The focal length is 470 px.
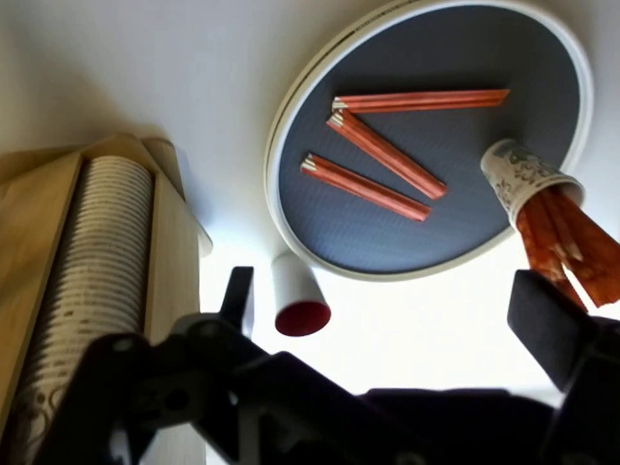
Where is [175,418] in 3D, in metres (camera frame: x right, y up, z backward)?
(-0.032, -0.045, -0.113)

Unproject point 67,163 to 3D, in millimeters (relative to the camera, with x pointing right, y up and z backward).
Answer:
(-269, 77, -515)

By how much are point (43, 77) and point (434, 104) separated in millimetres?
449

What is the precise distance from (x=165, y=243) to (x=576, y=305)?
40.4 centimetres

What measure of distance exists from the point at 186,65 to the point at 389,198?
33.0 cm

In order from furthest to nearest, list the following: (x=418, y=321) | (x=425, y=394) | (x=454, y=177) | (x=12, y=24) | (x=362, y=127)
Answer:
1. (x=418, y=321)
2. (x=454, y=177)
3. (x=362, y=127)
4. (x=12, y=24)
5. (x=425, y=394)

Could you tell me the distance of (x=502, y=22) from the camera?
54.4 centimetres

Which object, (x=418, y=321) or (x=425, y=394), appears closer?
(x=425, y=394)

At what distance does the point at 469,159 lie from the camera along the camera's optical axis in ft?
2.183

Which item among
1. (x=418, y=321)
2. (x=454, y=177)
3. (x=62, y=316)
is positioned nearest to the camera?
(x=62, y=316)

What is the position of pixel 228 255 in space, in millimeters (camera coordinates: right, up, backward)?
(-124, -35, -714)

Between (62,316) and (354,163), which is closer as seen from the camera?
(62,316)

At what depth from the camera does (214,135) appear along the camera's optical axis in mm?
575

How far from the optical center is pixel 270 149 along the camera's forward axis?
591 millimetres

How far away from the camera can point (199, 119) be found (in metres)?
0.559

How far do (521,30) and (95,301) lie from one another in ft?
1.758

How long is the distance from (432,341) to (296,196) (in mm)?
508

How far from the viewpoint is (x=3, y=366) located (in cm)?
31.1

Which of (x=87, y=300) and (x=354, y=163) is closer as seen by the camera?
(x=87, y=300)

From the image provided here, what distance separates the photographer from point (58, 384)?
307 mm

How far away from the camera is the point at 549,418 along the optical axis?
9.1 cm

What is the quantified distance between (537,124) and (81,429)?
2.249ft

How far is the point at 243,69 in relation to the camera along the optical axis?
529mm
